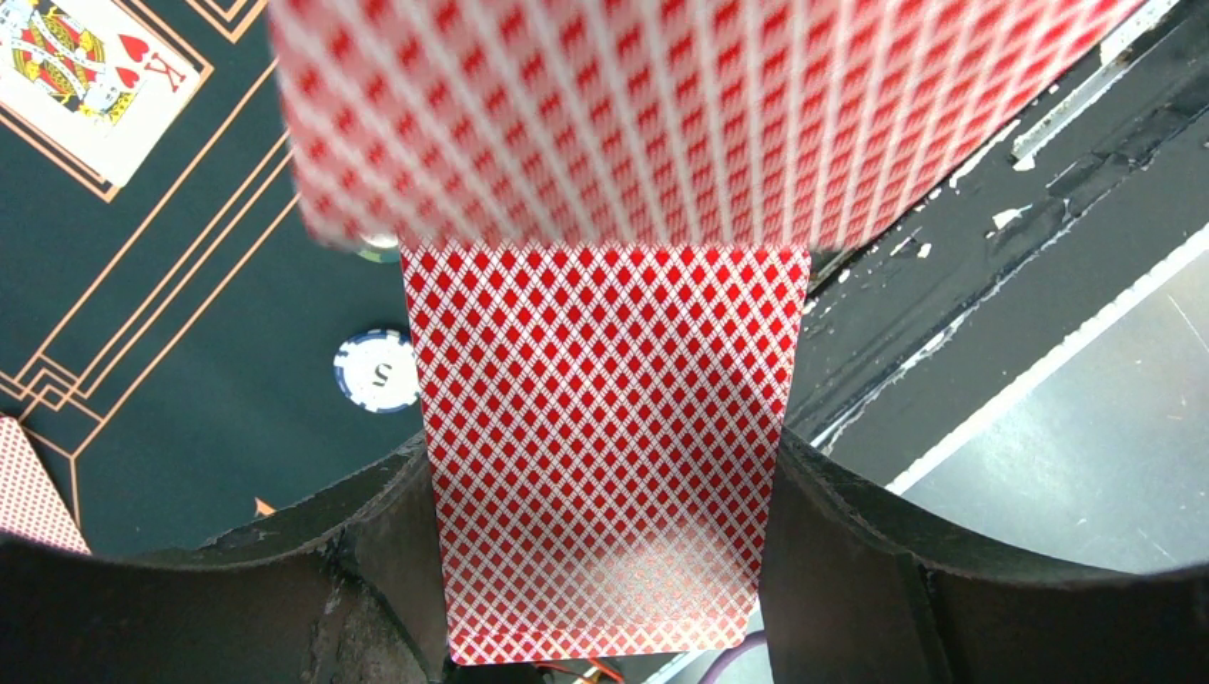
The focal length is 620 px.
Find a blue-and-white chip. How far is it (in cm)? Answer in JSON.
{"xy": [375, 356], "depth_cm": 28.9}
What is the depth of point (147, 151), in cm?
26.3
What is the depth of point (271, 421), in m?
0.308
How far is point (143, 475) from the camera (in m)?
0.311
